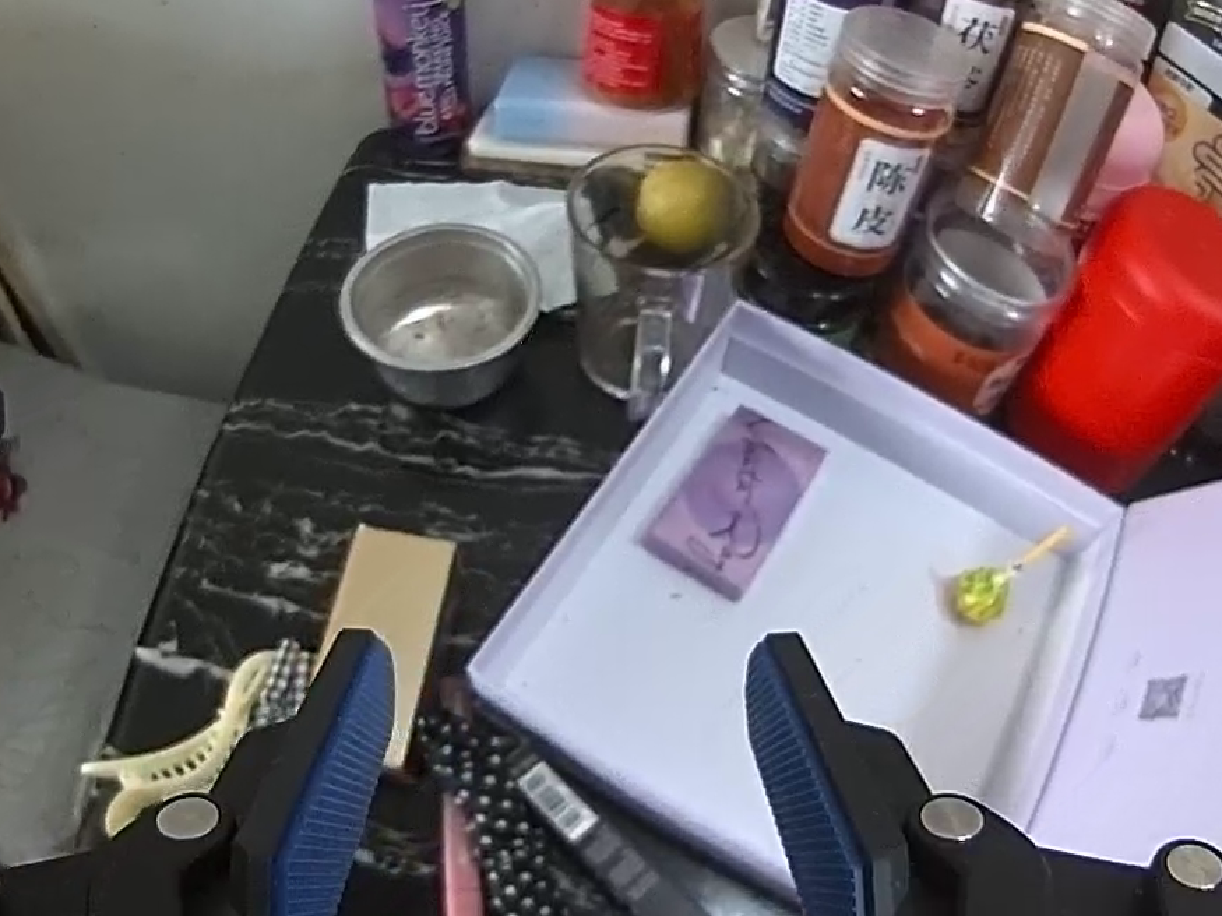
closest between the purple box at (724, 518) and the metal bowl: The purple box.
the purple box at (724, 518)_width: 5.1 cm.
